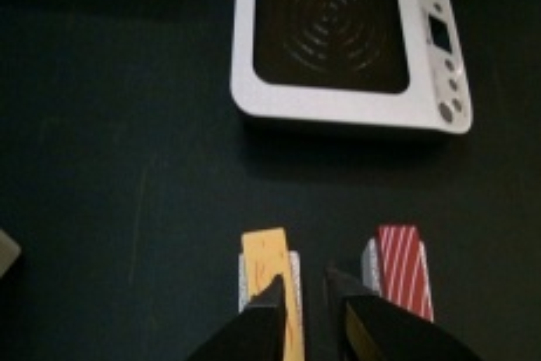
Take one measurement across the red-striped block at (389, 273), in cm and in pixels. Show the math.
Physical size ≈ 4.0 cm
Edge pixels: (361, 273), (427, 273)
Size in pixels = 427 - 361 = 66 px
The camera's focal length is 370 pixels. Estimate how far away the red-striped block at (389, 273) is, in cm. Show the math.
Depth = focal length · physical size / size in pixels = 370 · 4.0 / 66 = 22.4 cm
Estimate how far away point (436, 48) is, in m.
0.276
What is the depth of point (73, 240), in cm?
22.9
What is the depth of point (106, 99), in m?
0.262
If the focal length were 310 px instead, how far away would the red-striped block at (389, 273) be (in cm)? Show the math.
Depth = focal length · physical size / size in pixels = 310 · 4.0 / 66 = 18.8 cm
